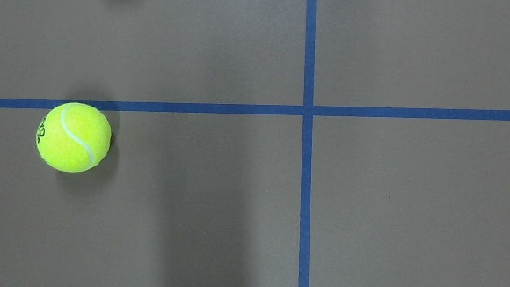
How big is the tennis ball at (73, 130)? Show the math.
Real size: about 6.6 cm
Edge pixels: (73, 102), (73, 172)
Apparent size = 172 - 102 = 70 px
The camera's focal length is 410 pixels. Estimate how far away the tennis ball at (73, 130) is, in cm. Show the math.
Distance = focal length * real size / apparent size = 410 * 6.6 / 70 = 38.7 cm
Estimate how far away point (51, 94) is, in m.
0.441
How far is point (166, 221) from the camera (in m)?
0.418
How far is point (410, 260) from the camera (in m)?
0.395
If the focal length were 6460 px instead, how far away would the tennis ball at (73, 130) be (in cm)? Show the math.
Distance = focal length * real size / apparent size = 6460 * 6.6 / 70 = 609.1 cm
